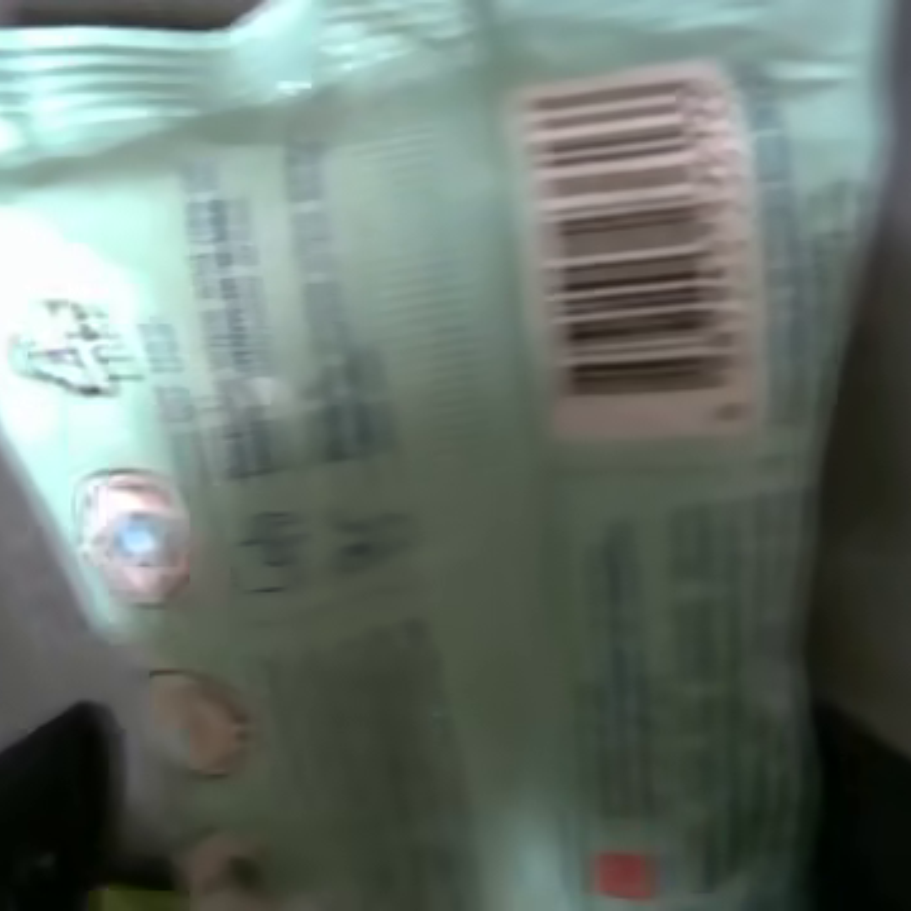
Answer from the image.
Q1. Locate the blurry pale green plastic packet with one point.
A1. (385, 456)

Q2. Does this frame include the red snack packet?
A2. No.

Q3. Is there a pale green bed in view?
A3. No.

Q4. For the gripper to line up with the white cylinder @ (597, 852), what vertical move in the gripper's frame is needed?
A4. This photo doesn't show any white cylinder.

